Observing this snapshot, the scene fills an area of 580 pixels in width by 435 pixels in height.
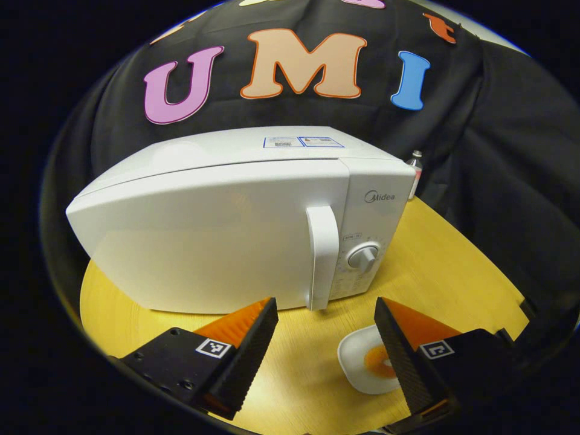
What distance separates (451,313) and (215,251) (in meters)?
0.39

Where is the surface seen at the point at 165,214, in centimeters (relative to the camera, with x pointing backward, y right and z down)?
(-13.7, -10.6, -0.4)

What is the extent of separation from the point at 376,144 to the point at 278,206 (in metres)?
0.56

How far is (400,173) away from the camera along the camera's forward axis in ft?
0.46

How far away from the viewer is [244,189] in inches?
5.34

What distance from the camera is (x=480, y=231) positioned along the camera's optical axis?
0.52m

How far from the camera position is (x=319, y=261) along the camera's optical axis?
0.15 m

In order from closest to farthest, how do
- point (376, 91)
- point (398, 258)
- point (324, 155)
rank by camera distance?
point (324, 155)
point (398, 258)
point (376, 91)

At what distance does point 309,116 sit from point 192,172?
474 mm

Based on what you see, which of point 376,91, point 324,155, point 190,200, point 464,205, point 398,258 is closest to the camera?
point 190,200

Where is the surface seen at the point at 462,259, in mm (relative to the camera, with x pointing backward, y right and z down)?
(-304, 393, 112)

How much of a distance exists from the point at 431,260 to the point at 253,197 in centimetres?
39.3

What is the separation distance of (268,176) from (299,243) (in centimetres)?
7.9

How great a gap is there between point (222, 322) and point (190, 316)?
0.22 metres

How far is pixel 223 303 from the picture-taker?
23.5 centimetres

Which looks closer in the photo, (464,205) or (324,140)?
(324,140)

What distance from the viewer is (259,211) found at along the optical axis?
14.9 centimetres

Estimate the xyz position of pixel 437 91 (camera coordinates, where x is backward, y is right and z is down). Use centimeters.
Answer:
(-38.9, 48.7, -53.3)

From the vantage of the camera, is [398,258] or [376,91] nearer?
[398,258]

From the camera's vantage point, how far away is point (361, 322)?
23.9 centimetres

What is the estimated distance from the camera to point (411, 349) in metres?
0.06

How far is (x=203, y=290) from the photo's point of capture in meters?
0.21

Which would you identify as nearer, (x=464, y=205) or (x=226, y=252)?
(x=226, y=252)
